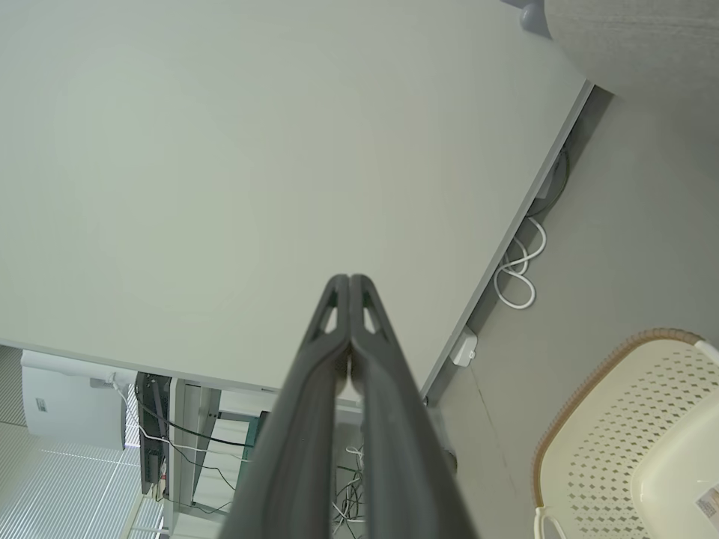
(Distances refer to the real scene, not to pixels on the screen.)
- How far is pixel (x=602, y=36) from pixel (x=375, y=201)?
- 47.8cm
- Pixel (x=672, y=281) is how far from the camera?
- 50.4cm
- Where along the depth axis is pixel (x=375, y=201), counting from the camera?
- 73.2cm
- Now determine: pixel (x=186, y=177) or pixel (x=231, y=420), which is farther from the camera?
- pixel (x=231, y=420)
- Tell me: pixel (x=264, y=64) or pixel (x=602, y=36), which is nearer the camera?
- pixel (x=602, y=36)
